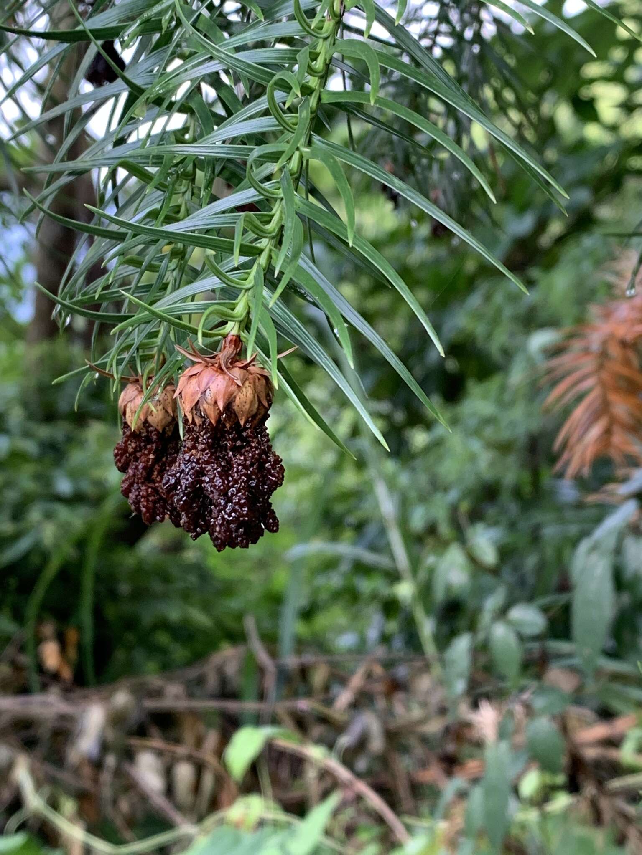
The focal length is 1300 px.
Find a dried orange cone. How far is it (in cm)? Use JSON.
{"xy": [224, 450], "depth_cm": 31.7}
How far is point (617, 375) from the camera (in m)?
0.689
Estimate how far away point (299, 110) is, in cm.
31.3
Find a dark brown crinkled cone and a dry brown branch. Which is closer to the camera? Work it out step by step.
Dark brown crinkled cone: at (146, 450), depth ≈ 34.3 cm
Dry brown branch: at (347, 783), depth ≈ 91.2 cm
Compare the depths: 34.3 < 91.2
Closer: dark brown crinkled cone
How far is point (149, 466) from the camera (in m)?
0.343
